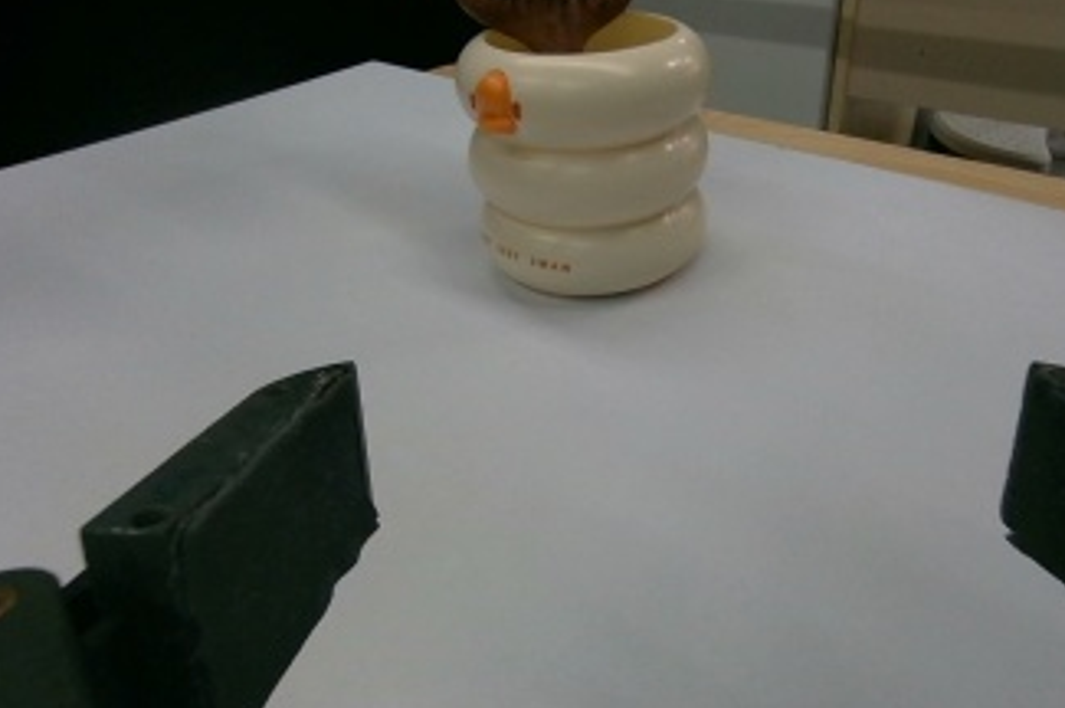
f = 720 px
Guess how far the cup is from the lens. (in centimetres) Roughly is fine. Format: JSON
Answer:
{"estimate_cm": 27}
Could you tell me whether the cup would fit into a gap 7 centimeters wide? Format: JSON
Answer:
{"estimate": false}
